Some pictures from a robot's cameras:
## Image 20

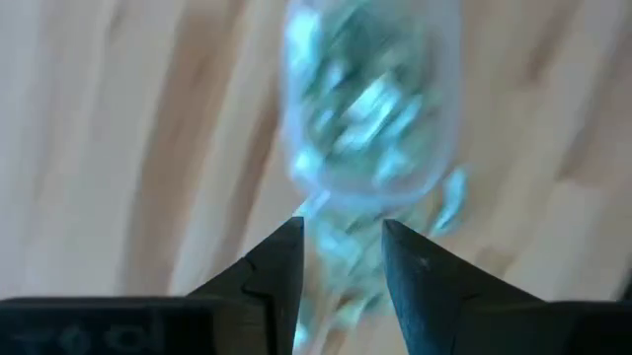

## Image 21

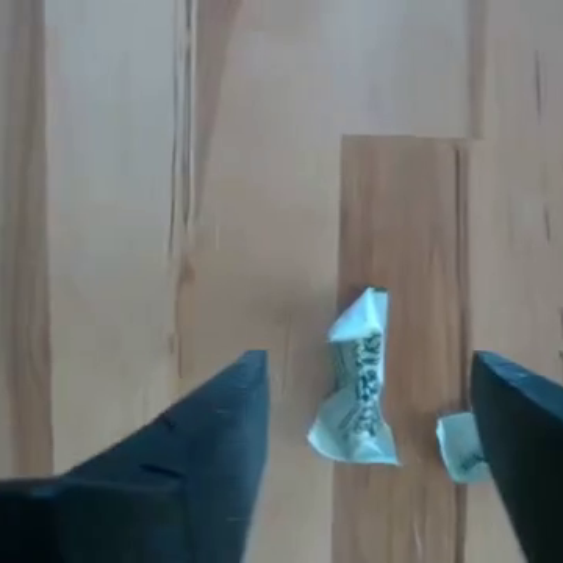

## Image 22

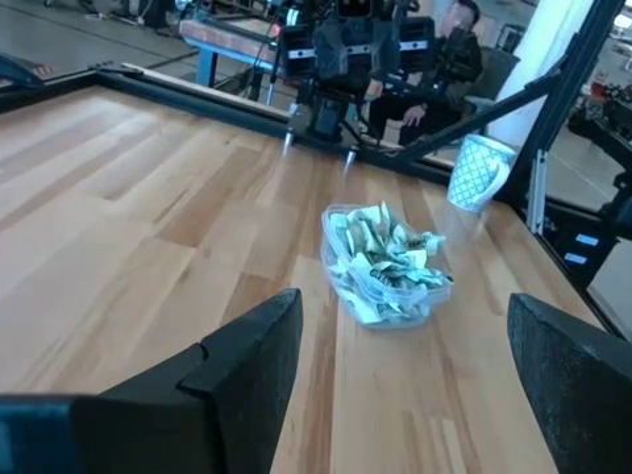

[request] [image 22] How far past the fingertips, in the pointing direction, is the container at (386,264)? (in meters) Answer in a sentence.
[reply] The forward distance from the fingertips along the tool axis to the container at (386,264) is 0.236 metres.
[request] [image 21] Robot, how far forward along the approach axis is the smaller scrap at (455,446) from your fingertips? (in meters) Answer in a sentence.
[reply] Along where the gripper points, the separation between its tips and the smaller scrap at (455,446) is 0.036 metres.
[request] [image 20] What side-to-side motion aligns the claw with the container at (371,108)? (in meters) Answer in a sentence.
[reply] The lateral move that lines the hand up with the container at (371,108) is 0.028 metres right.
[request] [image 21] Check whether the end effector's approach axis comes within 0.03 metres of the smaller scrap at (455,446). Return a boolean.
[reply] False
